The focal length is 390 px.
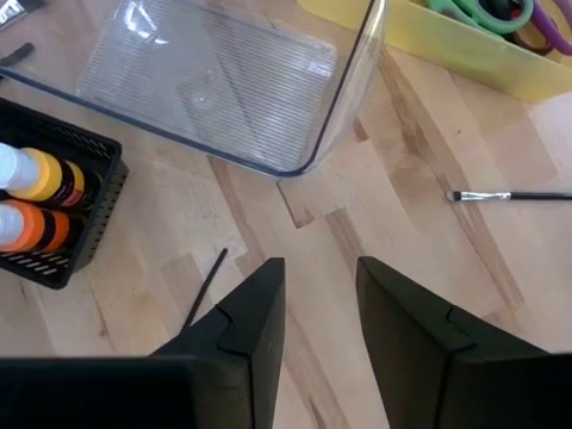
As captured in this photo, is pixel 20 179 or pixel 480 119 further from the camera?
pixel 480 119

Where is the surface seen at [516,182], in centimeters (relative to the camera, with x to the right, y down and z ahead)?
(19.4, -2.7, 32.1)

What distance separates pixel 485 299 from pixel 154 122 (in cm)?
31.4

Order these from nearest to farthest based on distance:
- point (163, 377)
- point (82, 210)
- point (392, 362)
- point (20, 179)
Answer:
1. point (163, 377)
2. point (392, 362)
3. point (20, 179)
4. point (82, 210)

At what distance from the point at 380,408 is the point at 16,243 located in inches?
11.39

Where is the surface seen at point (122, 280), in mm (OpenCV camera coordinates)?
(-136, 55, 324)

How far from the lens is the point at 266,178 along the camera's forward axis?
1.075 feet

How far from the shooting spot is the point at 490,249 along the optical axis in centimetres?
31.7

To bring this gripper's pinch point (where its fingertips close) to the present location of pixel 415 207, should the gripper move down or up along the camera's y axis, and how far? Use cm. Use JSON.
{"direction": "up", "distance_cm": 2.4}

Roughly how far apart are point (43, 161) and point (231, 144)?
0.452 feet

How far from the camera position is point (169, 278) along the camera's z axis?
32.3 cm

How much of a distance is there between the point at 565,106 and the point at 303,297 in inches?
10.92

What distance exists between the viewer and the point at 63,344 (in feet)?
1.05

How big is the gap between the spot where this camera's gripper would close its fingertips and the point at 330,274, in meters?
0.21

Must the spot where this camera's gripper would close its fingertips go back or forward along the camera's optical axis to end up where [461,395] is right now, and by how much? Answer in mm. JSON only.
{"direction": "back", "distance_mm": 55}

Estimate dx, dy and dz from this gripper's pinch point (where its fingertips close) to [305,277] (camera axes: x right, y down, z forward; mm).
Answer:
(4, 33, 211)

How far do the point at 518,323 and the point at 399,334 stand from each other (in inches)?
11.71

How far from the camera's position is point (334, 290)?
318 mm

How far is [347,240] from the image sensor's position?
32.1 cm

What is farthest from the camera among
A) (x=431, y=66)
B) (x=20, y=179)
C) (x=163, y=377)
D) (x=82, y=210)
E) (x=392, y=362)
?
(x=431, y=66)

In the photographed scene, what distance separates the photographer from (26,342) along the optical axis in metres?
0.32

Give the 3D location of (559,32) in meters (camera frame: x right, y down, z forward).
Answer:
(0.220, -0.146, 0.305)

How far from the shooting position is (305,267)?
0.32 m

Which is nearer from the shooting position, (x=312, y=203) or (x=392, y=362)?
(x=392, y=362)

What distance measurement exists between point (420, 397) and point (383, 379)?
0.062 ft

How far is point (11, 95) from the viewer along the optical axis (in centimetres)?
34.0

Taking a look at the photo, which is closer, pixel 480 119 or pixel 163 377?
pixel 163 377
